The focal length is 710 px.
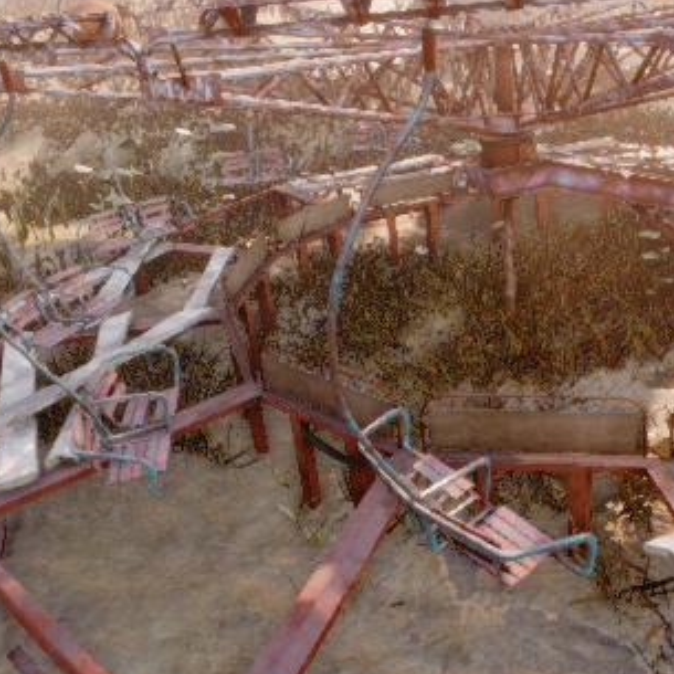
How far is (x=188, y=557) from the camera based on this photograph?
6.66 m

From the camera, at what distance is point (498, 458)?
5.33 metres

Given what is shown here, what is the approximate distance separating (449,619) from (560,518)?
64.1 inches

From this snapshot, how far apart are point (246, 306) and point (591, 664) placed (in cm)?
547

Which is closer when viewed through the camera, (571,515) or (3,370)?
(571,515)

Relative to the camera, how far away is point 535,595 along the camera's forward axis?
5165 millimetres

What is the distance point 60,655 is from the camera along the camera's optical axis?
4341 millimetres

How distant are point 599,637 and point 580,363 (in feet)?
9.51

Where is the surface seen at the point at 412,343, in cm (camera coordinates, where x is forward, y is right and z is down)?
(869, 93, 5)

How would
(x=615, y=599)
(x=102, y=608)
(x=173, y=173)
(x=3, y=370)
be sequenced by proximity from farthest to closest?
(x=173, y=173)
(x=3, y=370)
(x=102, y=608)
(x=615, y=599)

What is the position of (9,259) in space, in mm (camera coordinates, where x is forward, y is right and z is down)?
(12948, -5913, -1460)

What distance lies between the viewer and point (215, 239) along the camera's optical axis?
42.6 feet

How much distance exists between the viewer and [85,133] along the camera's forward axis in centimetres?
1967

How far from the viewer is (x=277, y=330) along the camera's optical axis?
9255 millimetres

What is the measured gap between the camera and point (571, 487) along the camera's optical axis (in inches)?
207

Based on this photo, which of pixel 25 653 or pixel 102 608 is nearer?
pixel 25 653

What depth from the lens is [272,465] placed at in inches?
301

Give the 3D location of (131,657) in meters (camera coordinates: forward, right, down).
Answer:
(5.47, -1.49, 2.31)

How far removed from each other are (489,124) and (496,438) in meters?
3.30

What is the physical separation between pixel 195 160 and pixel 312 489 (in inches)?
524

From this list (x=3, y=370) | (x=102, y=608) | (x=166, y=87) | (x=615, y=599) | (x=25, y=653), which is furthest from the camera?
(x=3, y=370)

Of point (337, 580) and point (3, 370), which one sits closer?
point (337, 580)

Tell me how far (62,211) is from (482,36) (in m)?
11.0
